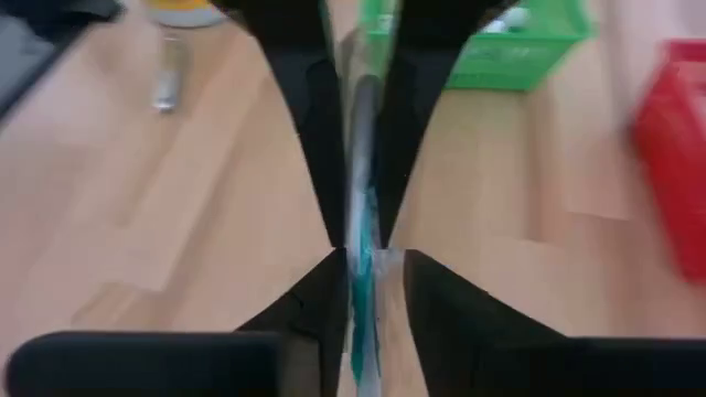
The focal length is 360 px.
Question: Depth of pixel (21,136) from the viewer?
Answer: 28.1 cm

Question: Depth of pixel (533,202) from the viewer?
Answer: 23.1 cm

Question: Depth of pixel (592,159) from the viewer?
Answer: 24.5 cm

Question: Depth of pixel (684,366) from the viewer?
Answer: 3.4 cm

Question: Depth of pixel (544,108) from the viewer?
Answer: 27.0 cm

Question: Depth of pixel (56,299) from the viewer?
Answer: 21.2 cm

